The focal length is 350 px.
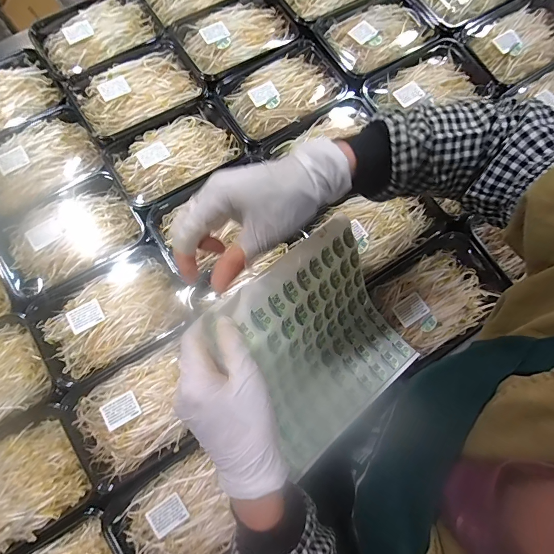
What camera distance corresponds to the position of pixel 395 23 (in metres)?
0.558

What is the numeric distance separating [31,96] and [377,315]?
60.1 centimetres

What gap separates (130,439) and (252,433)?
9.16 inches

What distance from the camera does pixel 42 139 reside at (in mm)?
497

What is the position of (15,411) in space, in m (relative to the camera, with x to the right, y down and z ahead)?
(-0.313, 0.161, 0.414)

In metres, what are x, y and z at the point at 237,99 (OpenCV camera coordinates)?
(-0.061, -0.275, 0.534)

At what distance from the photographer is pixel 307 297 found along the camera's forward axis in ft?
1.116

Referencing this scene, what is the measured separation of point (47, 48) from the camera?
1.792 ft

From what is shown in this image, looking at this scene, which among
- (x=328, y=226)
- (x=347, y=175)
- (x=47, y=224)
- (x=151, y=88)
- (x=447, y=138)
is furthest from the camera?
(x=151, y=88)

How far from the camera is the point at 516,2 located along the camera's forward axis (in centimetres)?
57.2

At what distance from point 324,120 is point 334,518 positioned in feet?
1.814

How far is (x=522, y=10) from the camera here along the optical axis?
22.33 inches

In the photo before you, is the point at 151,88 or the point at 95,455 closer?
the point at 95,455

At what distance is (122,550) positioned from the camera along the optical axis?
0.379 meters

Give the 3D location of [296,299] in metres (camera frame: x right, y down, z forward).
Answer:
(0.018, 0.021, 0.328)

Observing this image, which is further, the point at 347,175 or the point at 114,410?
the point at 114,410

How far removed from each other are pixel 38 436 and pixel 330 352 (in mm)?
358

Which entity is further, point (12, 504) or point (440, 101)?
point (440, 101)

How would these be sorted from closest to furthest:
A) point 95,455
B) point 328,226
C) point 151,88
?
point 328,226
point 95,455
point 151,88

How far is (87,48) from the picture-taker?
20.90 inches

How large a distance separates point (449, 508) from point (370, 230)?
0.327 m

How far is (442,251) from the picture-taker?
1.544ft

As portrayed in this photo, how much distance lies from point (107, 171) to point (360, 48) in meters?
0.423
